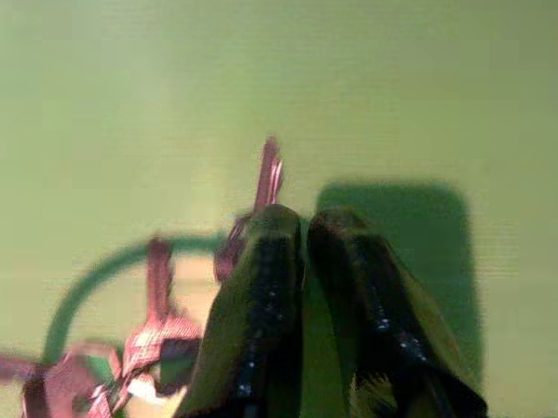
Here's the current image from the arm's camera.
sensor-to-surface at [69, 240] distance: 11.5 centimeters.
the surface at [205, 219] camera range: 11.4 centimeters.
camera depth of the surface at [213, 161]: 11.9 centimeters.
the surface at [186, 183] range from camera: 11.7 centimeters.
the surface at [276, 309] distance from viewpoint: 6.3 centimeters.
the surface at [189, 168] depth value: 11.8 centimeters.
